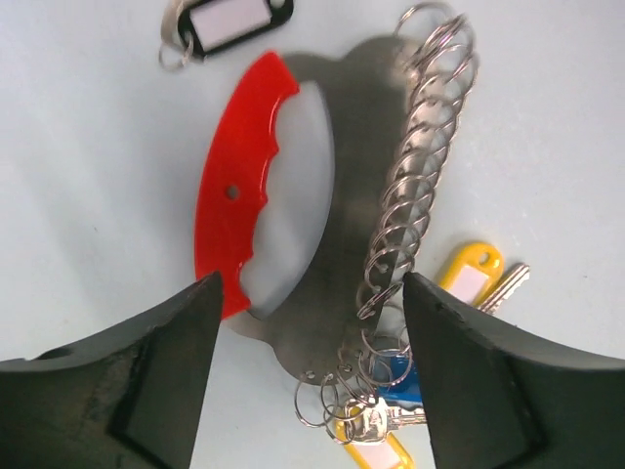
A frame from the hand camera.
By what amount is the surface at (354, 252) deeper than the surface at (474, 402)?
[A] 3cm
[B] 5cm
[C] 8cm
[C] 8cm
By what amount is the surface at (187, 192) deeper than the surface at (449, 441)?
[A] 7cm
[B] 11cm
[A] 7cm
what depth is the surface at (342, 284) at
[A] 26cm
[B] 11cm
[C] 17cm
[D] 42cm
[C] 17cm
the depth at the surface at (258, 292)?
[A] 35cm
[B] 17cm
[B] 17cm
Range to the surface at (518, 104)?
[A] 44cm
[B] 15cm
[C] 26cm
[B] 15cm
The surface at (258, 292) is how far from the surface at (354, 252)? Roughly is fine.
5cm.
